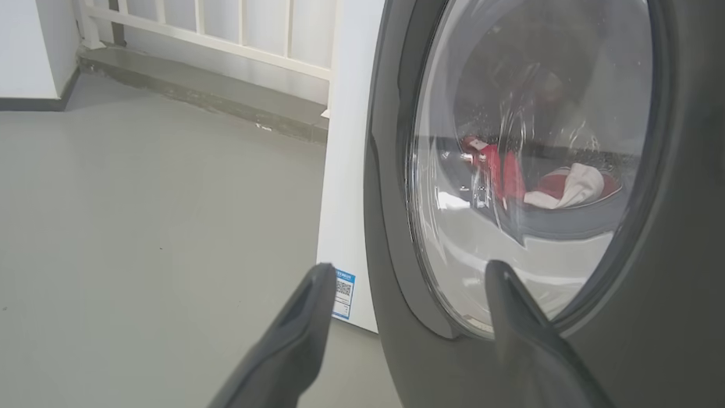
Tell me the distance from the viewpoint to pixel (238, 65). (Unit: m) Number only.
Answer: 1.431
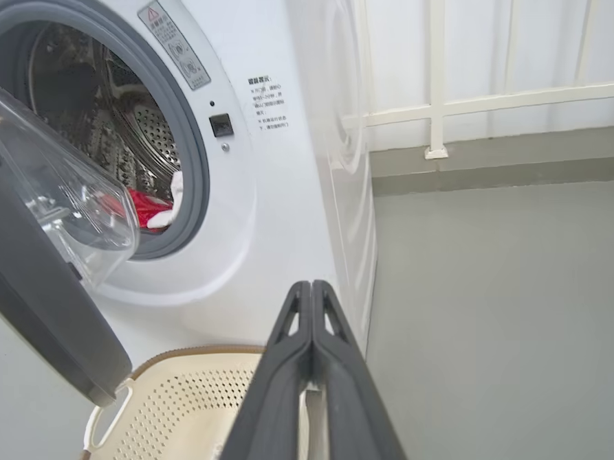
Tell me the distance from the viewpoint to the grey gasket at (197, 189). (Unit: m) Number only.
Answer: 0.418
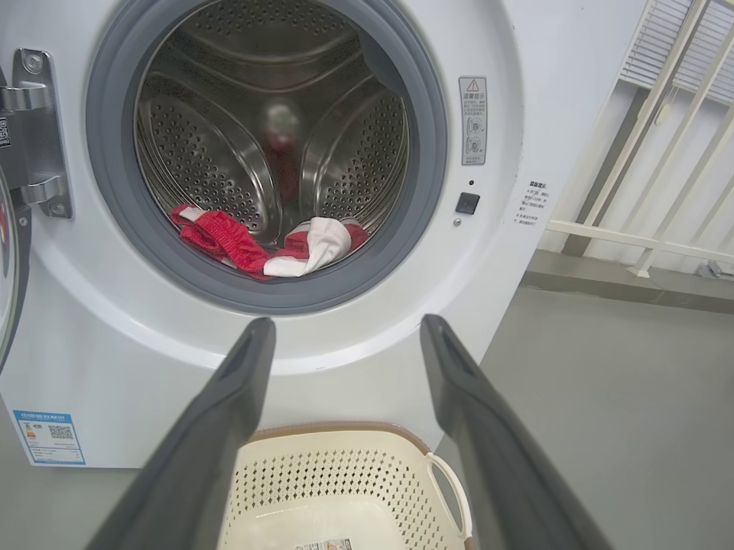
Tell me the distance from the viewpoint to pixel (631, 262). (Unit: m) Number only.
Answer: 1.656
